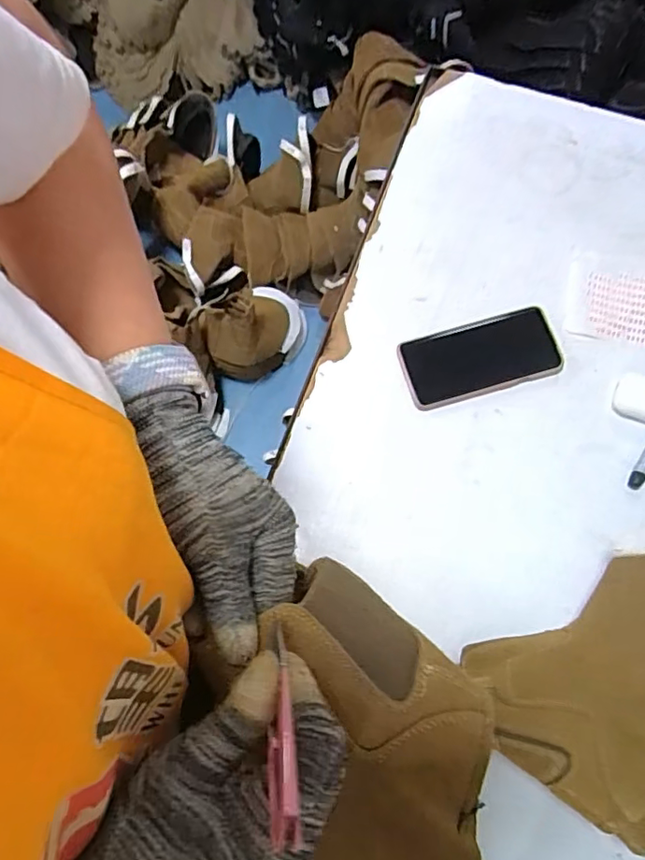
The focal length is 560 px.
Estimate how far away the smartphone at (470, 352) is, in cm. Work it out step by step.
Opposite edges: (406, 379), (555, 337)
Actual span across the view ≈ 16.3 cm
Span in pixels = √((555 − 406)² + (379 − 337)²) = 155 px
Depth = focal length × actual span / span in pixels = 560 × 16.3 / 155 = 58.9 cm
